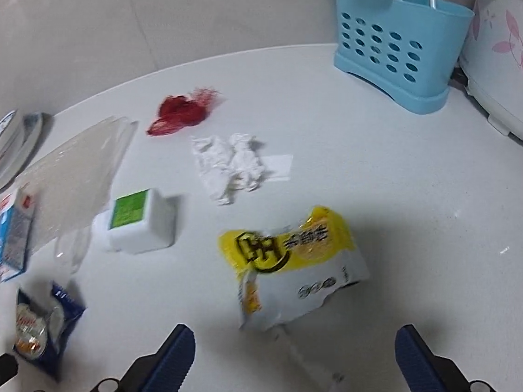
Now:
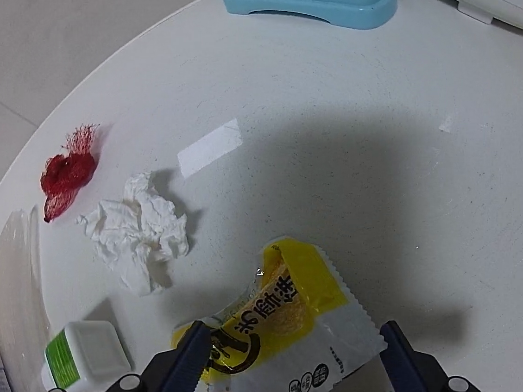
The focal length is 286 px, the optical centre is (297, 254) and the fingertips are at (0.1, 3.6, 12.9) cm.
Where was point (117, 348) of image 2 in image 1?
[167, 226]
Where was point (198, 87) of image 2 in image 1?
[296, 105]
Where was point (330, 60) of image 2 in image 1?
[383, 123]
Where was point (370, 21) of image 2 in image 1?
[419, 109]
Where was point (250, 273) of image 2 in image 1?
[292, 217]
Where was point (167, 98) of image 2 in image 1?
[273, 102]
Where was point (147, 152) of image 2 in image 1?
[248, 127]
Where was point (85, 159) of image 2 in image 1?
[200, 110]
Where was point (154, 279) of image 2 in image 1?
[226, 193]
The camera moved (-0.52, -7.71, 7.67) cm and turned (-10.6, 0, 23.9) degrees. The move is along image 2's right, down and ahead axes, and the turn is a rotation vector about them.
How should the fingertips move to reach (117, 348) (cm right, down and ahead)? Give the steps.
Match in image 1: (167, 226)
Lens distortion: too large to triangulate
Depth ≈ 14.6 cm
Right of the camera ≈ -11.2 cm
Down from the camera ≈ 5.9 cm
From the fingertips = (right, down, depth) - fingertips = (-11.2, 5.9, 14.6) - (0.1, 3.6, 12.9) = (-11.3, 2.3, 1.7) cm
If I closed now, would that point be between the fingertips? no
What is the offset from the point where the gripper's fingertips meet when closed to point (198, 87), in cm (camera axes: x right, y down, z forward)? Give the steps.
Match in image 1: (296, 105)
Lens distortion: too large to triangulate
Depth ≈ 18.0 cm
Right of the camera ≈ -7.5 cm
Down from the camera ≈ -12.6 cm
From the fingertips = (right, down, depth) - fingertips = (-7.5, -12.6, 18.0) - (0.1, 3.6, 12.9) = (-7.6, -16.2, 5.1) cm
If I closed now, would that point be between the fingertips? no
